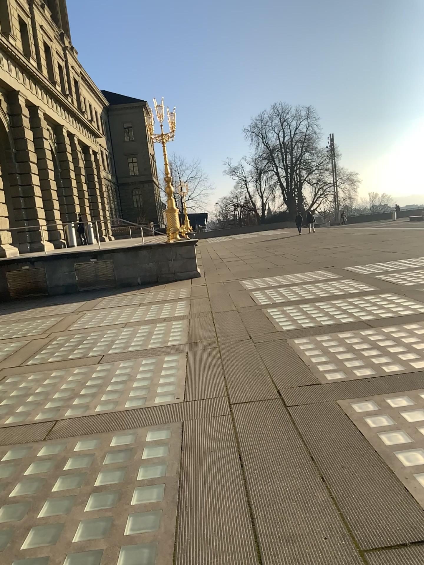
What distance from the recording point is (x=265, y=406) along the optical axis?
380 cm

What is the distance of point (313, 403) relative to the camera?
3727mm

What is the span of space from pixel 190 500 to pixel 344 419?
4.40 feet

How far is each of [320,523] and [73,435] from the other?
2.07m

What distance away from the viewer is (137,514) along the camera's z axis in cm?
258

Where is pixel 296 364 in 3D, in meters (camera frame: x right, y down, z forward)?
(0.85, 0.88, 4.71)

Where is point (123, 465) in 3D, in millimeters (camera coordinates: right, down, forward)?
(-582, 1262, 3125)

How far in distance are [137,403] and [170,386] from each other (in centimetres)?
44

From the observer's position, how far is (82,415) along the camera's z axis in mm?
4020

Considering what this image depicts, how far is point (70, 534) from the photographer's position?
2.47 meters

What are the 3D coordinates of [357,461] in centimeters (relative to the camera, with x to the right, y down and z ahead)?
(88, 111, 281)

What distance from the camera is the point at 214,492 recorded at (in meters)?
2.68

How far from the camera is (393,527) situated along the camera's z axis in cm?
220

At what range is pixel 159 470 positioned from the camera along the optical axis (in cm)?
303

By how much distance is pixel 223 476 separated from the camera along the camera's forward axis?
2832 millimetres
